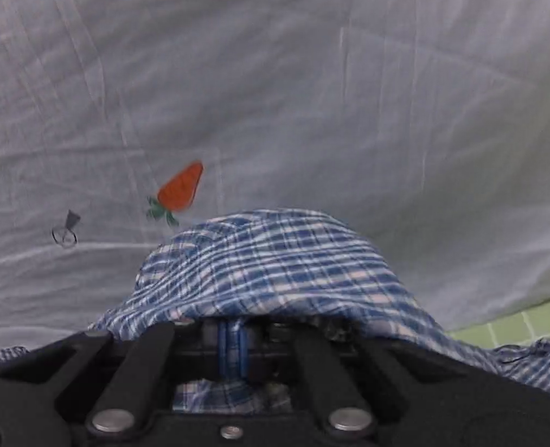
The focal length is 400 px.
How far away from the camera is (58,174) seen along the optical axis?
0.321m

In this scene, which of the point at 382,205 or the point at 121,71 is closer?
the point at 121,71

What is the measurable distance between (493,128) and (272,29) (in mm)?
176

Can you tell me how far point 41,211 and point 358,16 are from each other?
1.065 feet

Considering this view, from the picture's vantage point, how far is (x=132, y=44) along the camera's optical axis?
0.828 feet

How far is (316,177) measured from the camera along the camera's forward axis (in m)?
0.308

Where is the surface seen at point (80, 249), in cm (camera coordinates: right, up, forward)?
(-19.1, -2.7, 36.7)

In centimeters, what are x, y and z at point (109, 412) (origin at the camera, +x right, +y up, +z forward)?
(-2.6, -3.1, 5.6)

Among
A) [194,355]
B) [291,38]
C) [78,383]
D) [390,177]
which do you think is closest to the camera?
[78,383]

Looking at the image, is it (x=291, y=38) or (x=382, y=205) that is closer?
(x=291, y=38)

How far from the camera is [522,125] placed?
26.1 cm

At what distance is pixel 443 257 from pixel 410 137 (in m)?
0.131

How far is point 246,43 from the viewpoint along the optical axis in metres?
0.251

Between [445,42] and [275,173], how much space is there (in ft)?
0.523

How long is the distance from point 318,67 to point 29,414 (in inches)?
10.14

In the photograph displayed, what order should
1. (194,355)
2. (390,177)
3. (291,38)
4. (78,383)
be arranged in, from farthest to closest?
(390,177) → (291,38) → (194,355) → (78,383)

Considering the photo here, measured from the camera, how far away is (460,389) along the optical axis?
0.206 feet

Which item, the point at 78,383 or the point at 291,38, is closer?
the point at 78,383

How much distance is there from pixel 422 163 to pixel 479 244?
109 millimetres

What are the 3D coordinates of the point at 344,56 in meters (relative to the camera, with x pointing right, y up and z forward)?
(0.048, 0.110, 0.252)

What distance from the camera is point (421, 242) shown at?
13.46 inches

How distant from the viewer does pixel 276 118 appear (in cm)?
28.4

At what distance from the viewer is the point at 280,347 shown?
0.319 ft
